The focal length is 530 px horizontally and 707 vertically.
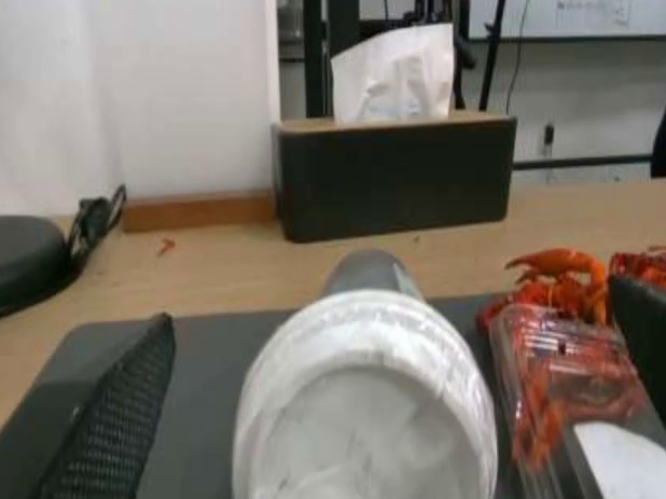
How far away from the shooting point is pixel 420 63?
21.00 inches

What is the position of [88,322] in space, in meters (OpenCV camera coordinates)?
(-0.175, 0.040, 0.379)

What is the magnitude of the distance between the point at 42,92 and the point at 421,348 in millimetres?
527

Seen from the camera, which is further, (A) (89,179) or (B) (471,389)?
(A) (89,179)

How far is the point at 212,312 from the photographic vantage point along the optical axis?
15.37 inches

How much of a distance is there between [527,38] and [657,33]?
2.115ft

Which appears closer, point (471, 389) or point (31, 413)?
point (31, 413)

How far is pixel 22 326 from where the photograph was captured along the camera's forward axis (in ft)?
1.258

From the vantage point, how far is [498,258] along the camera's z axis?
0.455m

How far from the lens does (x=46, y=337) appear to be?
0.367 meters

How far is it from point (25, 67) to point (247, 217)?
0.821 ft

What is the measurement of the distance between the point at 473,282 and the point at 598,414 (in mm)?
185

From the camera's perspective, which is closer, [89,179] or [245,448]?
[245,448]

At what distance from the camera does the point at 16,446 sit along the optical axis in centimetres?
8.0

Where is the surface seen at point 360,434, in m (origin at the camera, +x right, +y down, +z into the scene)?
(0.008, 0.042, 0.156)

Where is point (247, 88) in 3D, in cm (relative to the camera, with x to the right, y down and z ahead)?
(-8.6, -12.1, 53.3)

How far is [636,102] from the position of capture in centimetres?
267.6

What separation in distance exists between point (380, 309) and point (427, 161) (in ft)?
1.163

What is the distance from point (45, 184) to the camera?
1.853 ft

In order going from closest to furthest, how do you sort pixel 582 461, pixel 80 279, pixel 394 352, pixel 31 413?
pixel 31 413 → pixel 394 352 → pixel 582 461 → pixel 80 279

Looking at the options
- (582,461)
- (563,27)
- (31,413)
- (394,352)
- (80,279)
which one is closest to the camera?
(31,413)

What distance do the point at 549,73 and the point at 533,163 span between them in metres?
0.340

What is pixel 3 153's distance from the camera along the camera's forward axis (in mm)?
554
